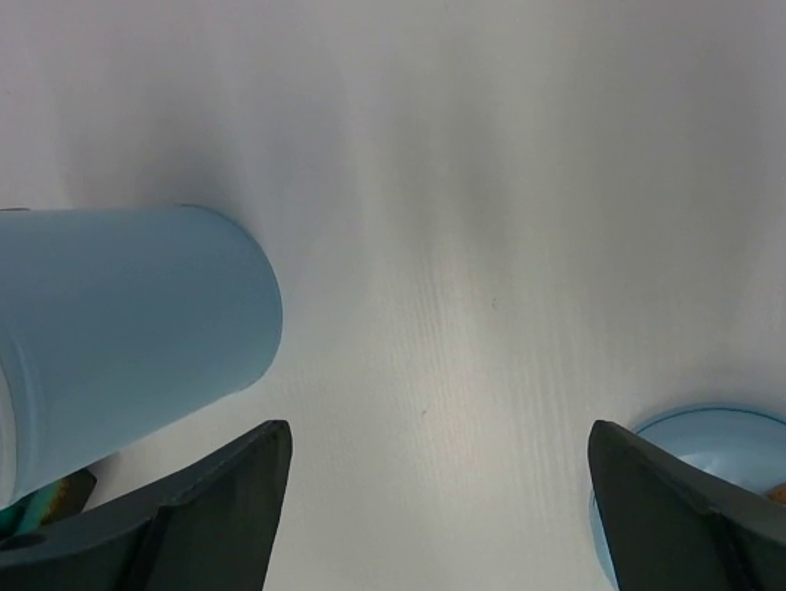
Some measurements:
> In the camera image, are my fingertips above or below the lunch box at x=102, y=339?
In the camera image, the fingertips are below the lunch box at x=102, y=339.
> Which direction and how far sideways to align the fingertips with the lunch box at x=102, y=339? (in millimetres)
Just about 118 mm left.
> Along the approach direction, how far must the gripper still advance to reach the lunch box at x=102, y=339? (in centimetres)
5.4 cm in the pointing direction.
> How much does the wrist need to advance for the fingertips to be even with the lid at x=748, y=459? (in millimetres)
I'd say 34 mm.
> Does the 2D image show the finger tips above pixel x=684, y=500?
Yes.
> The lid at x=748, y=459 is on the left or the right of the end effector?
Right.
